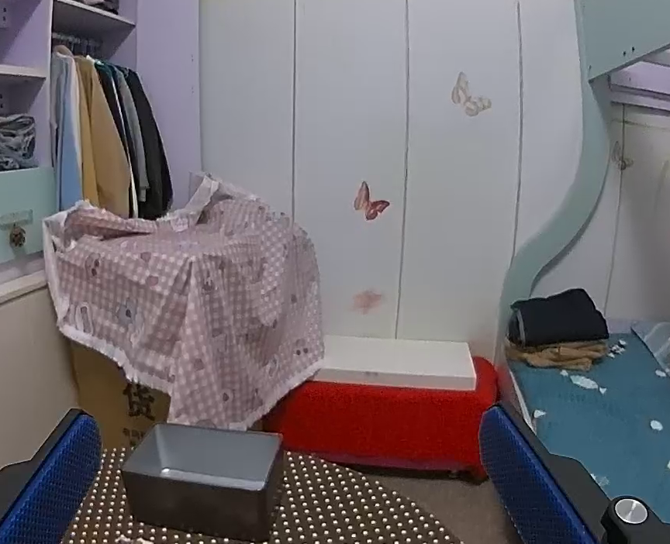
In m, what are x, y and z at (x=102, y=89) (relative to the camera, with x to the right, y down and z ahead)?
(-0.735, -0.599, 1.340)

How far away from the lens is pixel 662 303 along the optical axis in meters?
1.551

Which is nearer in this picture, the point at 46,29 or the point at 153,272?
the point at 153,272

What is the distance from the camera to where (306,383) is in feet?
4.955

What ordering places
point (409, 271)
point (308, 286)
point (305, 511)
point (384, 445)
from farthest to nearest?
point (409, 271), point (308, 286), point (384, 445), point (305, 511)

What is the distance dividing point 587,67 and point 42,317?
1885mm

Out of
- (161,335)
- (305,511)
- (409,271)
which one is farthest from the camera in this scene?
(409,271)

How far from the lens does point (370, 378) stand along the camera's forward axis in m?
1.501

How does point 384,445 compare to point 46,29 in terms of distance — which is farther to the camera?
point 384,445

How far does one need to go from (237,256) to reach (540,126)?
1.128 metres

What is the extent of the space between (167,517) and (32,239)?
1061mm

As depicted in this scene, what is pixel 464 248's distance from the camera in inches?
65.92

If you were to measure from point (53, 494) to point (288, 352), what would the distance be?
1.417 m

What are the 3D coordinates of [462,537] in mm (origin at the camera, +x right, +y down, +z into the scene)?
(398, 780, 1237)

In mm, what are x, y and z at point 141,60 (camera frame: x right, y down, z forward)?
(-725, -826, 1613)

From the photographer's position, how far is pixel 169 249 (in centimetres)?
110.1

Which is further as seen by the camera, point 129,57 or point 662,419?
point 129,57

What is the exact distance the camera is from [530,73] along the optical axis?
1.484 meters

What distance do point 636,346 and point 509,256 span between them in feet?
1.963

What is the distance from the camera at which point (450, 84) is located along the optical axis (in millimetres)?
1551

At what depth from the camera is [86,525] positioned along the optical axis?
388 millimetres

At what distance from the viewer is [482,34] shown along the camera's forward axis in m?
1.486

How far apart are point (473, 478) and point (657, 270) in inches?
40.70
